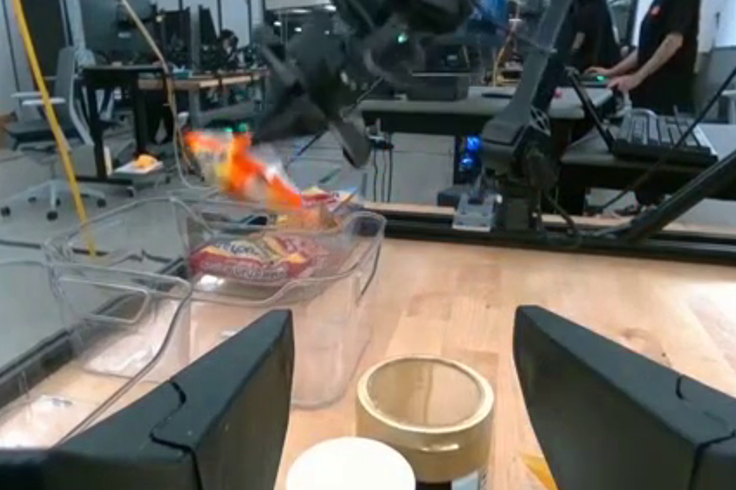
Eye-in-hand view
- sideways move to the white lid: left 0.009 m
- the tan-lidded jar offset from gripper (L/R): right 0.024 m
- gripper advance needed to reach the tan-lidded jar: 0.114 m
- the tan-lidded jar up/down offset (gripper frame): down 0.101 m
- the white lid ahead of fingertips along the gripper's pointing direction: 0.053 m
